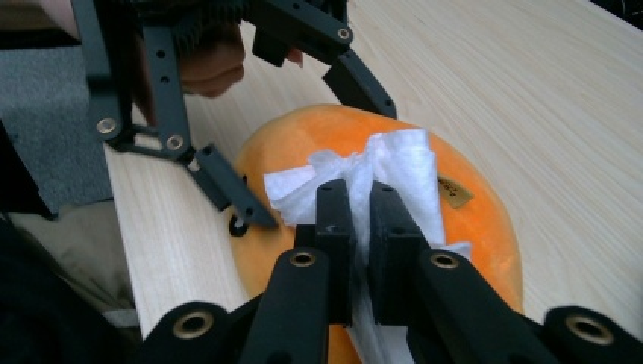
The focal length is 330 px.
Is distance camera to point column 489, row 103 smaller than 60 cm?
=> Yes.
